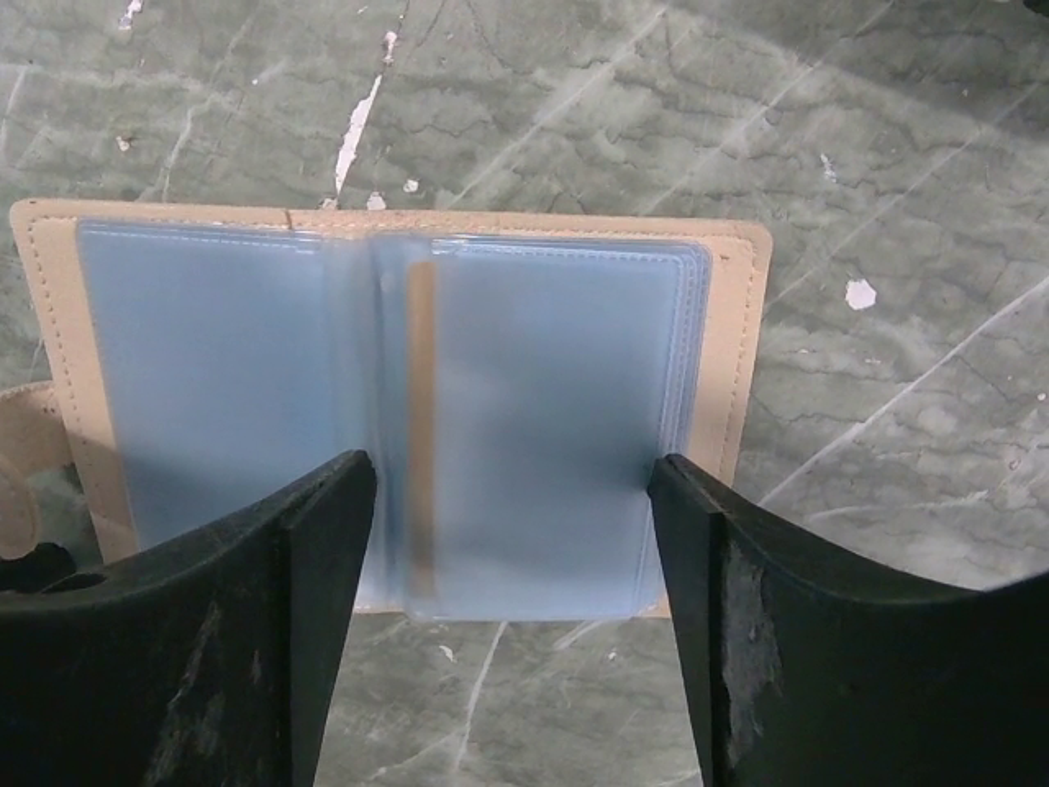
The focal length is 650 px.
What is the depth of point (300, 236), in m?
0.139
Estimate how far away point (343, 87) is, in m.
0.132
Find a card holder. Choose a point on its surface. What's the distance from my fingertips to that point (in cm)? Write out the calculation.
Where the fingertips would meet: pixel (523, 462), depth ≈ 14.9 cm
Card holder: pixel (395, 412), depth ≈ 15.0 cm
Forward = object depth - fingertip depth = 15.0 - 14.9 = 0.1 cm
Right of the fingertips ≈ -3.0 cm
Down from the fingertips ≈ -1.1 cm
Total distance = √(forward² + right² + down²) = √(0.1² + (-3.0)² + (-1.1)²) = 3.2 cm
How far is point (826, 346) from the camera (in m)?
0.152
